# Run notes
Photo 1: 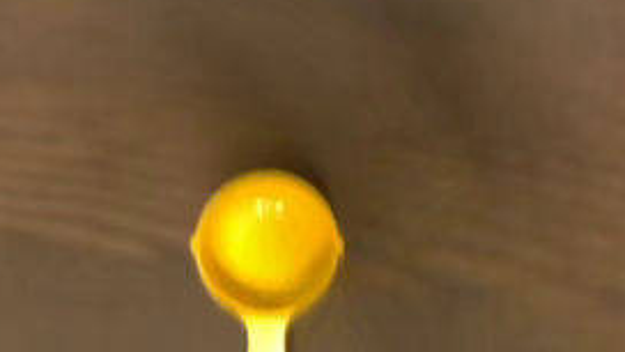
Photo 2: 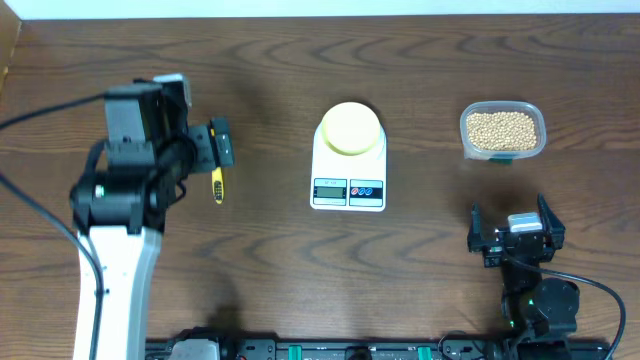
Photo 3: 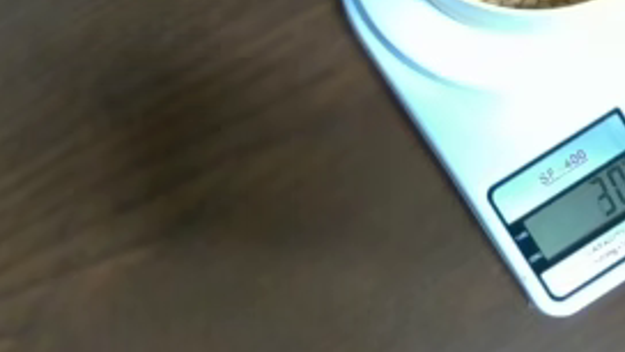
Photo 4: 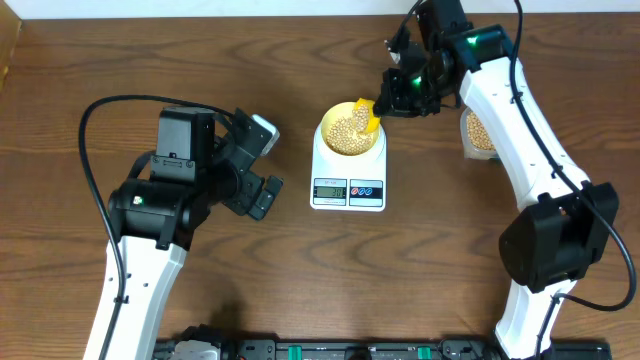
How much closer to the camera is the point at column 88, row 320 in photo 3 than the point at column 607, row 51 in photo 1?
72mm.

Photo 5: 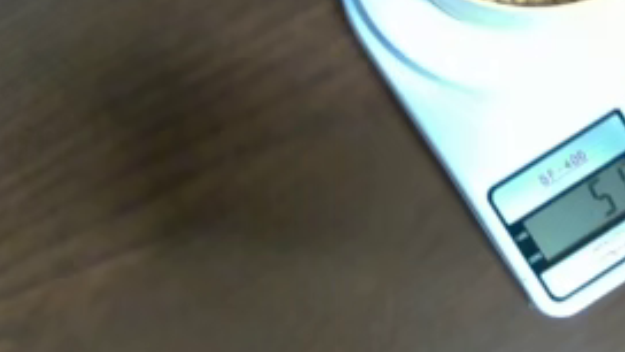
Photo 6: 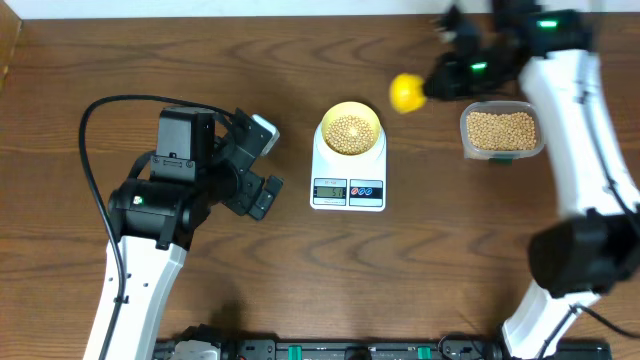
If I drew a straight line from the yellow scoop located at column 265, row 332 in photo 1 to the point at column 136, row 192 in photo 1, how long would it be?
97mm.

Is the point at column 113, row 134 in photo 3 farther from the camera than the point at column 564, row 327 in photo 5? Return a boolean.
True

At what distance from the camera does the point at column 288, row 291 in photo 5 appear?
326mm.

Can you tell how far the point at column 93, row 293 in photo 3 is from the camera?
336mm.

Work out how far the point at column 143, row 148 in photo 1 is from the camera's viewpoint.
386mm.

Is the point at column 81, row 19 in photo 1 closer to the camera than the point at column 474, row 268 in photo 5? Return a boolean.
False

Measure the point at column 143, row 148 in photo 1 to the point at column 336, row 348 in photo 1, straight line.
139mm.

